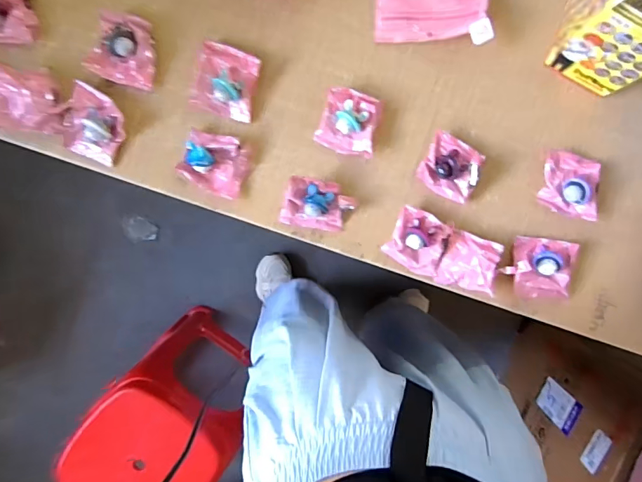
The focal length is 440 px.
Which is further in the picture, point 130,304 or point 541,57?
point 130,304

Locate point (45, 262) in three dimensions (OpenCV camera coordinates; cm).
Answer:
(-78.3, 6.6, 131.3)

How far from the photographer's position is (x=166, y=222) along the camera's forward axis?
1302mm

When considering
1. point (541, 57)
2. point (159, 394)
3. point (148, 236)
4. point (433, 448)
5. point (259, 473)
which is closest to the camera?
point (433, 448)

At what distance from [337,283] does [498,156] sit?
0.782 metres

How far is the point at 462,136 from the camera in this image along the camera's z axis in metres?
0.543

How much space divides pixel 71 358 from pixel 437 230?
1.305 m

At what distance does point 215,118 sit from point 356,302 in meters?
0.821

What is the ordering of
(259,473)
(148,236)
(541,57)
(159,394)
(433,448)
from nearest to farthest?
(433,448), (259,473), (541,57), (159,394), (148,236)

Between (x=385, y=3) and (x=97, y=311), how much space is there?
4.003ft

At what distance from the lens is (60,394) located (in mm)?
1409

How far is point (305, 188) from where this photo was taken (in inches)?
20.83

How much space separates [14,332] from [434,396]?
53.47 inches

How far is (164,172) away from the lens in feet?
1.838

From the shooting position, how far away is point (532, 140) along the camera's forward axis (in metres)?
0.536

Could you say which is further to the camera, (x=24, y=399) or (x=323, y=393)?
(x=24, y=399)

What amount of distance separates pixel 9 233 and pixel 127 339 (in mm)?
421

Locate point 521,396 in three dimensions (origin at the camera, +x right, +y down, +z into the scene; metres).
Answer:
(0.512, 0.397, 1.053)

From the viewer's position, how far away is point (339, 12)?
553mm

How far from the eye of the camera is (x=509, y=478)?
38.5cm

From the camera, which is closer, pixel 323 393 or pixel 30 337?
pixel 323 393

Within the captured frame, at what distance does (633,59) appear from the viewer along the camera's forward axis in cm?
44.1

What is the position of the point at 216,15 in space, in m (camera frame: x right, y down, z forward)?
(-0.124, -0.272, 0.556)
